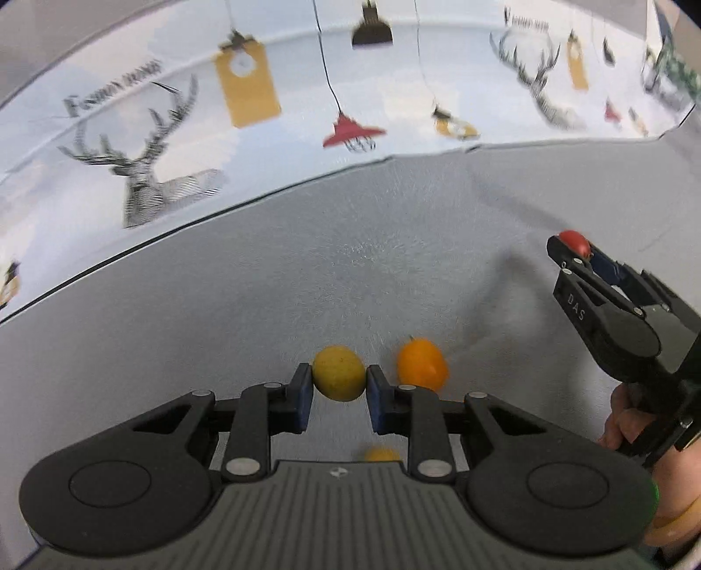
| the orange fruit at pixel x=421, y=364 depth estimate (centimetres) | 20 |
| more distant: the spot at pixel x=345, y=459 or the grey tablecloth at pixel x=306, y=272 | grey tablecloth at pixel x=306, y=272 |
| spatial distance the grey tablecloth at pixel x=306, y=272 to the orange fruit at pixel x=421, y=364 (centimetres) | 12 |
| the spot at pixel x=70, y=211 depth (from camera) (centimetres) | 29 |
